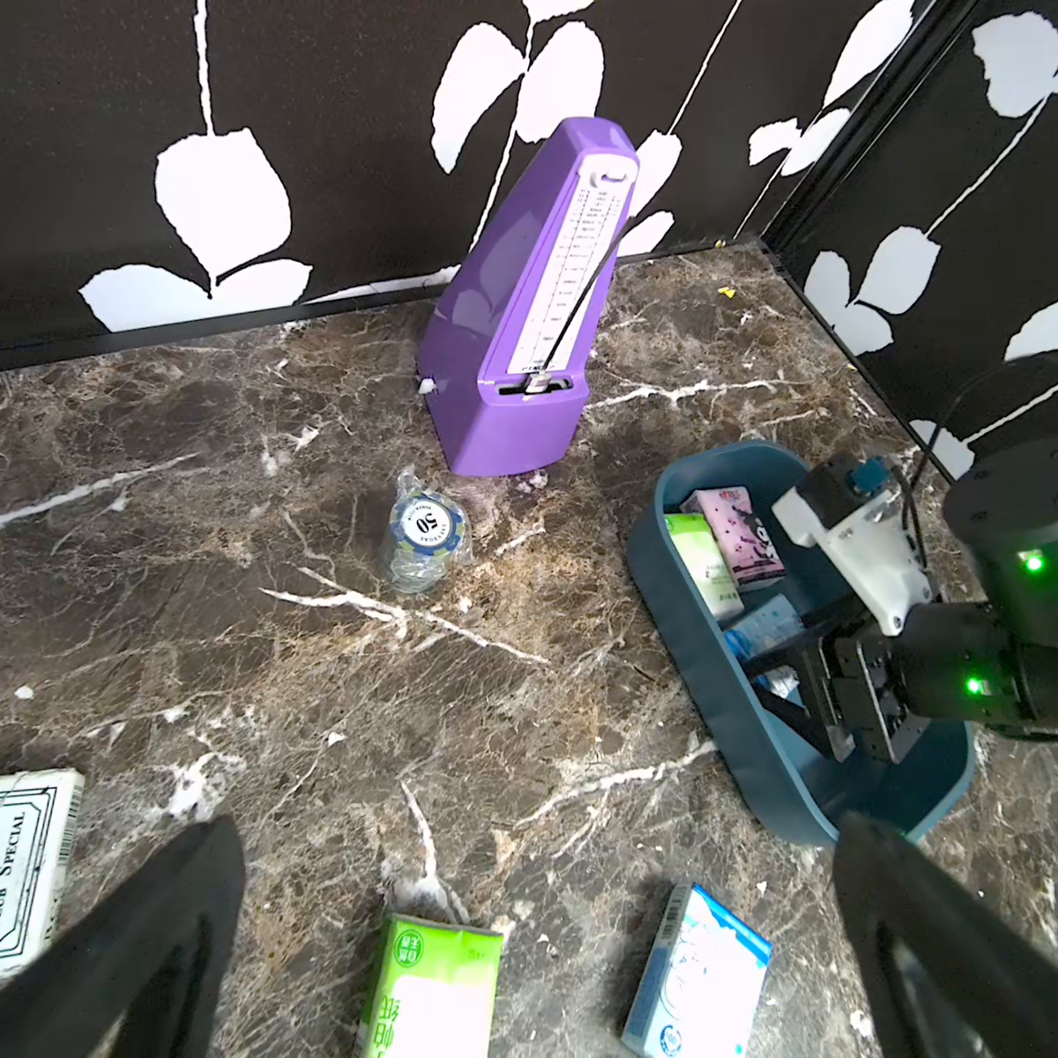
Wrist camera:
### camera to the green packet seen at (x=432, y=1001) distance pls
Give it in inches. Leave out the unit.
9.8

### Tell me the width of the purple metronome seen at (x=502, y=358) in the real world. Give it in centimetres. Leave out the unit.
9.5

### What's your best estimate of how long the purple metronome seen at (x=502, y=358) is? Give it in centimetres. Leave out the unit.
19.9

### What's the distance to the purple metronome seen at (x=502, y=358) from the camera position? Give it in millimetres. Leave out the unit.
357

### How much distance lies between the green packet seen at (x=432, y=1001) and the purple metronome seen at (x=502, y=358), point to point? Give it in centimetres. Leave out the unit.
29.9

